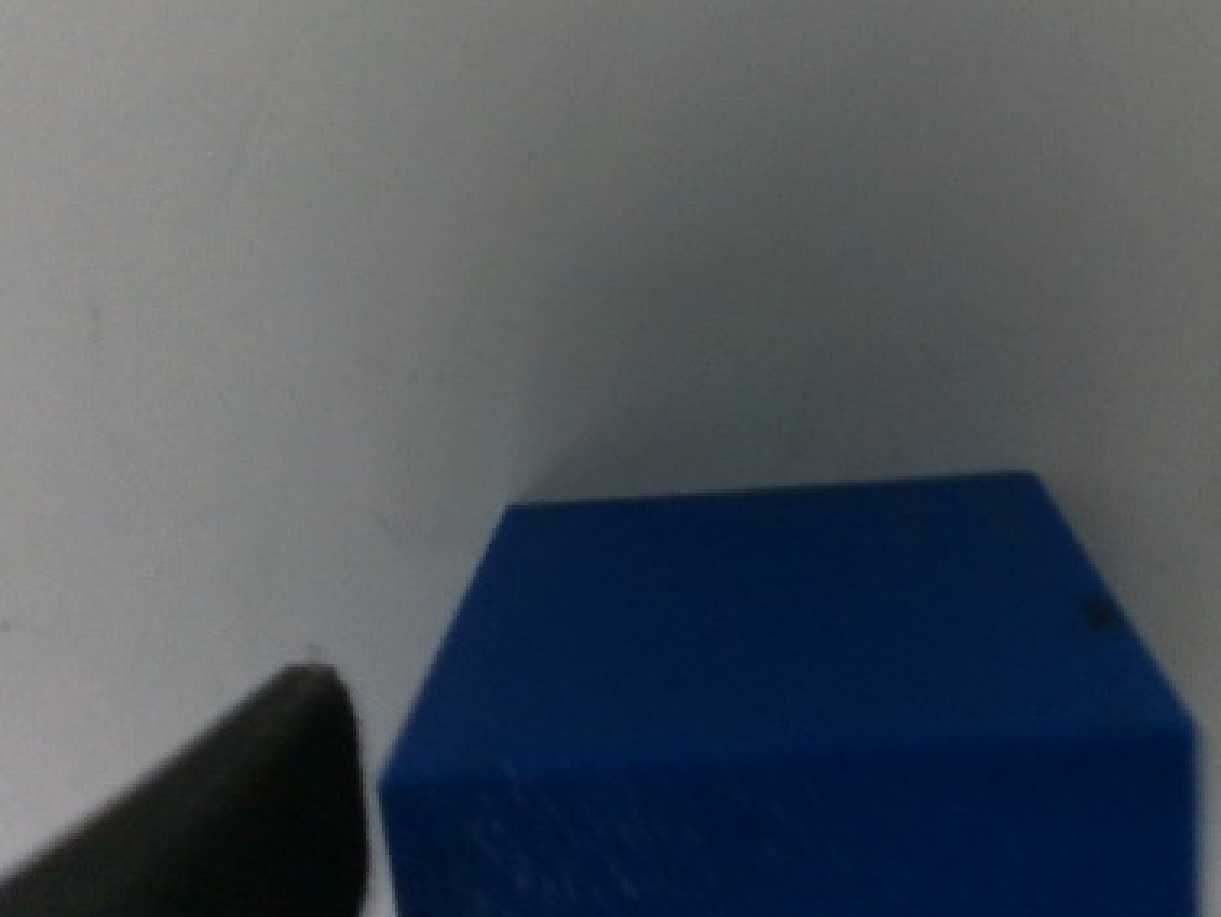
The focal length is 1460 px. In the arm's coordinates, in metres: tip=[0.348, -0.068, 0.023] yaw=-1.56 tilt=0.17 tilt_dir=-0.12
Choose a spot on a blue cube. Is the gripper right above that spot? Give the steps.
Blue cube: pixel (791, 724)
Spot straight below the gripper: (794, 800)
Error right in the image: about -0.001 m
Error up in the image: about 0.012 m
Image right, in the arm's axes = (cos(yaw), sin(yaw)) = (cos(-1.56), sin(-1.56)) = (0.011, -1.000)
Image up, in the arm's axes = (-sin(yaw), cos(yaw)) = (1.000, 0.011)
Move = error right * image right + error up * image up = -0.001 * (0.011, -1.000) + 0.012 * (1.000, 0.011) = (0.012, 0.001) m
Target = tip + move = (0.348, -0.068) + (0.012, 0.001) = (0.360, -0.067) m
Distance to move = sqrt(0.012^2 + 0.001^2) = 0.012 m
Lined up (within 0.02 m)? 0.012 < 0.02, so yes
